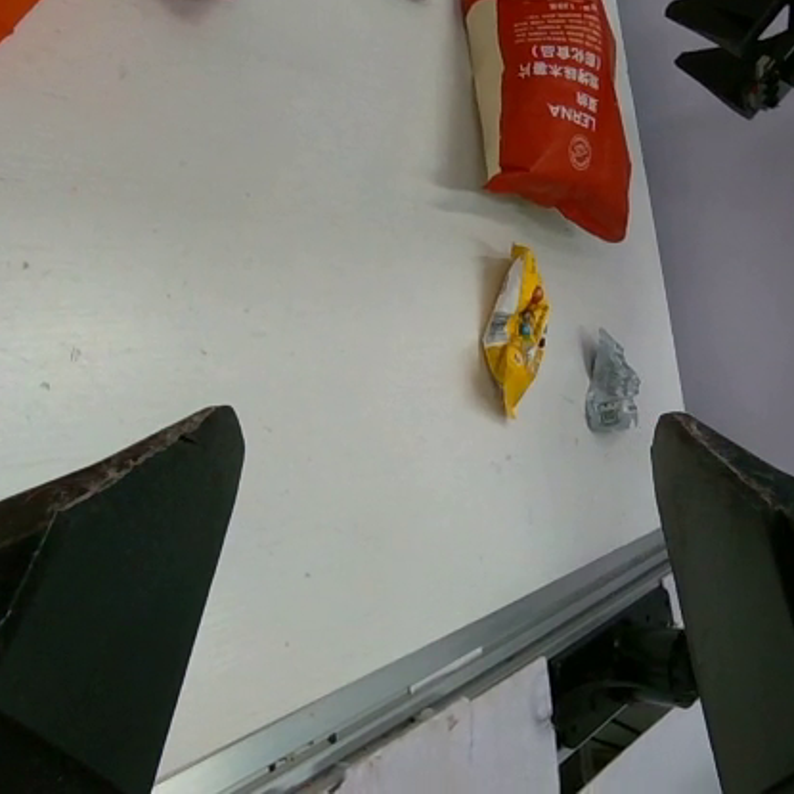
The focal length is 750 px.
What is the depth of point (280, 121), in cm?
46.5
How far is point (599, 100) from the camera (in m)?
0.589
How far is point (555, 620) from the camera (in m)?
0.604
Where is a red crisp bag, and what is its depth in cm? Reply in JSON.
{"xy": [542, 37], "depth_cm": 57.3}
